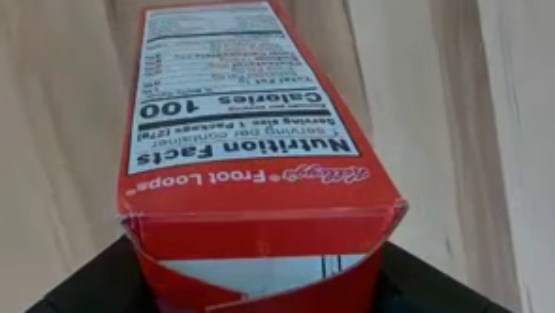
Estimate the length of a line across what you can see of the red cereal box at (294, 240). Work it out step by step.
Actual span: about 3.3 cm
Opposite edges: (134, 240), (382, 240)
Span in pixels = 382 - 134 = 248 px
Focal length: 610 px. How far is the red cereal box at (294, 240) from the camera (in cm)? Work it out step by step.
Distance = focal length * actual span / span in pixels = 610 * 3.3 / 248 = 8.1 cm
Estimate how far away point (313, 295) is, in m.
0.082
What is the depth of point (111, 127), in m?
0.237
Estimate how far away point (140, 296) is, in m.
0.079
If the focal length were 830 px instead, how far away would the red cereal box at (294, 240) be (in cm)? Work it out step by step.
Distance = focal length * actual span / span in pixels = 830 * 3.3 / 248 = 11.0 cm
